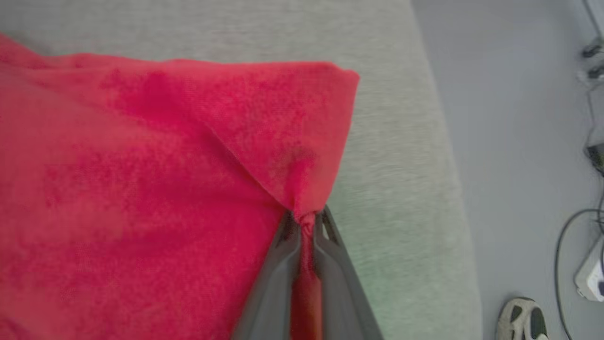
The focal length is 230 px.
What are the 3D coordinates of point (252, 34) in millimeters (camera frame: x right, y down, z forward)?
(-29, -82, 141)

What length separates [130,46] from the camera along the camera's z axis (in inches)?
4.89

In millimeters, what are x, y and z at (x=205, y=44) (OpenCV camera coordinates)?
(-55, -72, 132)

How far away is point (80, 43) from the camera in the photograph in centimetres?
12.0

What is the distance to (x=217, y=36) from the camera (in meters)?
0.135

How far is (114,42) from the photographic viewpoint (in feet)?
0.404

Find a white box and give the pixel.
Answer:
[590,278]

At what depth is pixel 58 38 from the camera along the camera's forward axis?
0.391 feet

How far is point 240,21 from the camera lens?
0.461ft

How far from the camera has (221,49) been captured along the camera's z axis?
13.4cm

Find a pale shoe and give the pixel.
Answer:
(522, 318)

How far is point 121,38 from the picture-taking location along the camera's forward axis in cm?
12.4
